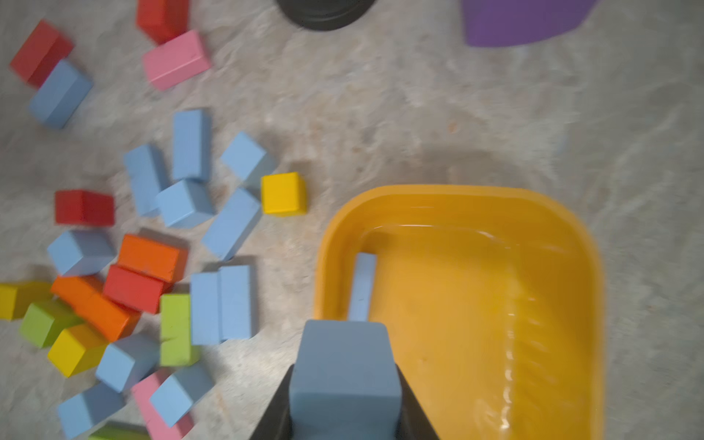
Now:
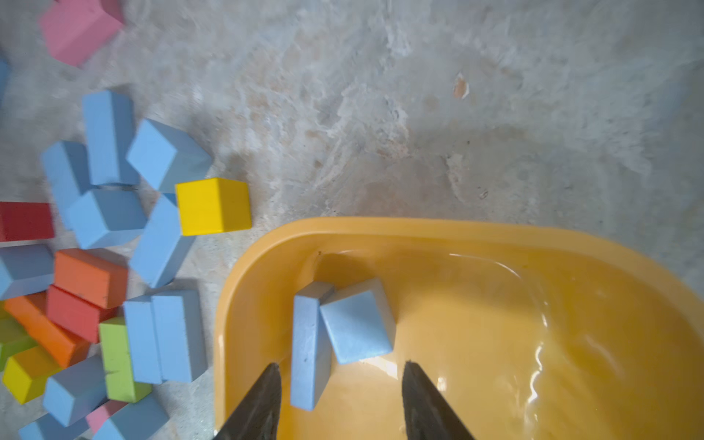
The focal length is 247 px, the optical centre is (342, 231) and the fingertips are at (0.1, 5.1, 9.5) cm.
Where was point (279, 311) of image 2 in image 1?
[340, 267]
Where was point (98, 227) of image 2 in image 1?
[186, 208]
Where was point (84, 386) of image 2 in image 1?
[141, 353]
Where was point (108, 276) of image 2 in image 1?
[177, 253]
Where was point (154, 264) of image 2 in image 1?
[224, 241]
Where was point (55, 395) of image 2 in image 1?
[112, 362]
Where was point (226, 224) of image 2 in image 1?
[300, 205]
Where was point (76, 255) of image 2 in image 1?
[142, 238]
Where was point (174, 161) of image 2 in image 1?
[261, 160]
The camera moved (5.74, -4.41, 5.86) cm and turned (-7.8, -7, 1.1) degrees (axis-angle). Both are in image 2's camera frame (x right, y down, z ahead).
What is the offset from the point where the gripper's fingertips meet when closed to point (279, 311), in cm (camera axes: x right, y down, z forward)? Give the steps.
In image 1: (340, 267)
Lens distortion: small
Corrected for the turn = (340, 267) rotated by (7.8, 7, -1.1) degrees = (371, 233)
Parallax in x = 371 - 279 = 92 px
Pixels from centre = 371 - 342 = 29 px
Depth = (focal length * move right - pixels from centre * move ahead) / parallax = (247 * 5.74 - 29 * 5.86) / 92 = (1417.78 - 169.94) / 92 = 1247.84 / 92 = 13.6 cm
Right of the camera ≈ -3.5 cm
Down from the camera ≈ 4.1 cm
From the fingertips = (right, down, depth) - fingertips = (-3.5, 4.1, 13.6) - (0.1, 5.1, 9.5) = (-3.6, -1.0, 4.1) cm
Is that point where the fingertips would close? no
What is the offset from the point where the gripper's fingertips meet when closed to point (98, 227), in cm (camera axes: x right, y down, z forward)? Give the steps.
In image 1: (186, 208)
Lens distortion: small
Corrected for the turn = (186, 208) rotated by (7.8, 7, -1.1) degrees = (222, 179)
Parallax in x = 222 - 98 = 124 px
Pixels from centre = 222 - 342 = -120 px
Depth = (focal length * move right - pixels from centre * move ahead) / parallax = (247 * 5.74 - (-120) * 5.86) / 124 = (1417.78 - (-703.2)) / 124 = 2120.98 / 124 = 17.1 cm
Right of the camera = (x - centre x) * depth / focal length = (98 - 342) * 17.1 / 247 = -16.9 cm
Down from the camera = (y - centre y) * depth / focal length = (227 - 231) * 17.1 / 247 = -0.3 cm
From the fingertips = (right, down, depth) - fingertips = (-16.9, -0.3, 17.1) - (0.1, 5.1, 9.5) = (-17.0, -5.4, 7.6) cm
Is that point where the fingertips would close? no
